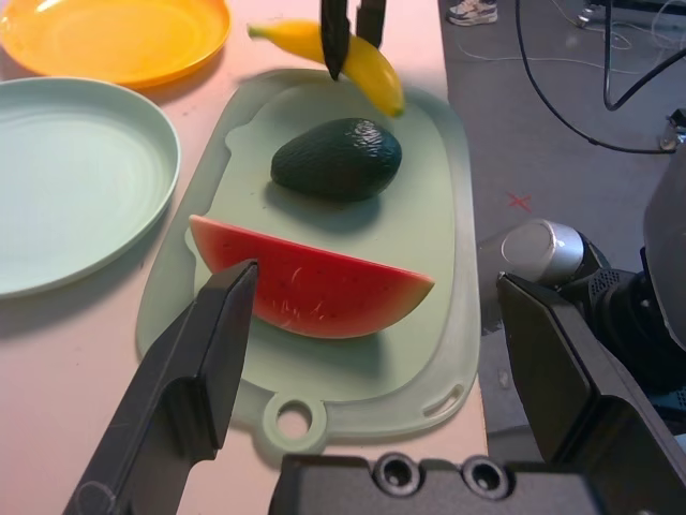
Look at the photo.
Prompt: depth check: the point at 525,256 vs the point at 597,397, which is farther
Response: point at 525,256

Prompt: depth check: the point at 268,383 vs the point at 560,31, which is farther
Response: point at 560,31

Prompt: depth check: the point at 553,76 vs the point at 195,480, which is farther
Response: point at 553,76

Prompt: please estimate depth for the point at 578,21
I need it in cm.
Response: 200.2

Prompt: Distance, the point at 578,21 to the point at 560,31 in cm?
Response: 14.7

Prompt: how far between the point at 195,480 and the point at 553,76
I need it in cm.
Response: 199.0

Prompt: How far are the point at 525,256 and the point at 597,397 from each other in cm?
Response: 45.1

